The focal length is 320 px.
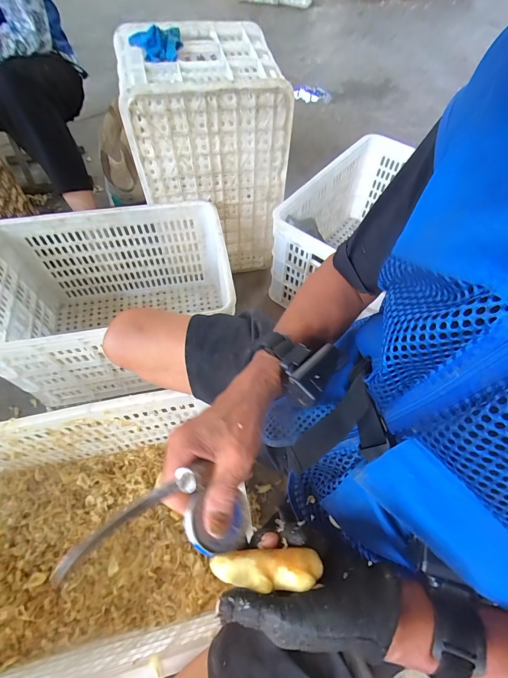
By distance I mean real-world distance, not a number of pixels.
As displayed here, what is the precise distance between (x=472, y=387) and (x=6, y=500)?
0.824 metres

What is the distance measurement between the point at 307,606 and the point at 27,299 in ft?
2.966

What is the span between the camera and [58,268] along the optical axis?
872mm

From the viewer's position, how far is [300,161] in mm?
1201

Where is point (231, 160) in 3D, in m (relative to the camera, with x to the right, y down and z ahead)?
(-0.051, -0.404, 0.754)

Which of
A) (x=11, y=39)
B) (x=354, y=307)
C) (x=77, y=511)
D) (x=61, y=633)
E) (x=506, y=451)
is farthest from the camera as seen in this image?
(x=11, y=39)

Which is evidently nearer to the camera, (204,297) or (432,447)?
(432,447)

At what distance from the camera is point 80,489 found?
66.3cm

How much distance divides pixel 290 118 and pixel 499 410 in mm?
751

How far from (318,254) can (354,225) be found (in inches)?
19.80

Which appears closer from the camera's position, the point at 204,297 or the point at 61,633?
the point at 61,633

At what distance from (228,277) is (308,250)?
8.40 inches

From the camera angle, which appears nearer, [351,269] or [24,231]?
[351,269]

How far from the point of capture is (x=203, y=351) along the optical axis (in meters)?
0.465

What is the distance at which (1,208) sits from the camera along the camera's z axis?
3.023 feet

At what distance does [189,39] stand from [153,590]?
1.122 m

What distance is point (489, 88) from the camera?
0.655ft

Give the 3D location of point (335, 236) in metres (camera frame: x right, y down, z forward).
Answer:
(0.285, -0.354, 1.126)

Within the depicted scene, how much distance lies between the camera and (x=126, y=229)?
2.669 feet

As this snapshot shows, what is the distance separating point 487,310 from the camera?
0.592ft

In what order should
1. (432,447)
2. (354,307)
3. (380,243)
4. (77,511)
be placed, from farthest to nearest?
(77,511) → (354,307) → (380,243) → (432,447)

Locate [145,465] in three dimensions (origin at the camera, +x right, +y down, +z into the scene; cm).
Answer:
(-23.4, 27.4, 68.4)

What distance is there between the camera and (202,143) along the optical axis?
0.715 metres
